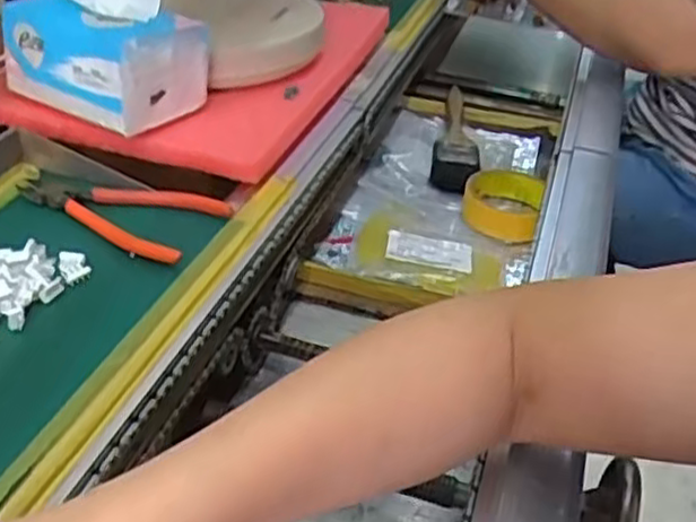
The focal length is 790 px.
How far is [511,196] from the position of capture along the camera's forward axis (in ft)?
2.51

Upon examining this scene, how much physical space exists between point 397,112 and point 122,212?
41.3 cm

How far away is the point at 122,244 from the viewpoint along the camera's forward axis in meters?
0.51

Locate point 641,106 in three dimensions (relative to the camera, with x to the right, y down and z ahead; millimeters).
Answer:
(350, -185, 966)

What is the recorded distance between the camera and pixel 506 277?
68.4 cm

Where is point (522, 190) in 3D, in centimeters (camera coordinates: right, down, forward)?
(16.5, -6.7, 75.9)

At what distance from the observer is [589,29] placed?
2.539ft

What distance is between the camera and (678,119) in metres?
0.91

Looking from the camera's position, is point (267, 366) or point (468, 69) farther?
point (468, 69)

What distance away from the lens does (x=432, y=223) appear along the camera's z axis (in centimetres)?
73.2

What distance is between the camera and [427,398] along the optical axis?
0.34 meters

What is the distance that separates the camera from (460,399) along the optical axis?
13.44 inches

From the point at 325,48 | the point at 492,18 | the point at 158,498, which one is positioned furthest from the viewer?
the point at 492,18

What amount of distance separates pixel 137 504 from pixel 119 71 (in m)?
0.35

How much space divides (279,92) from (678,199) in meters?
0.51

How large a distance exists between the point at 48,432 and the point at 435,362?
0.20m

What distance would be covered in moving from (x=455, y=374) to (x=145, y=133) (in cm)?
33.8

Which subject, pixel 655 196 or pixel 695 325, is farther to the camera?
pixel 655 196

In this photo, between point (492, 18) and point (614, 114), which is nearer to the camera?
point (614, 114)

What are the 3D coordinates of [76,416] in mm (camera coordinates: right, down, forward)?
(-138, 79, 398)

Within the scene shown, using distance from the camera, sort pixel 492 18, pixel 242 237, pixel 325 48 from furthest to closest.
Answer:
1. pixel 492 18
2. pixel 325 48
3. pixel 242 237

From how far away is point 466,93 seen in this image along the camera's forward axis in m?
0.91

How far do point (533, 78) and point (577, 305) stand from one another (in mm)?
711
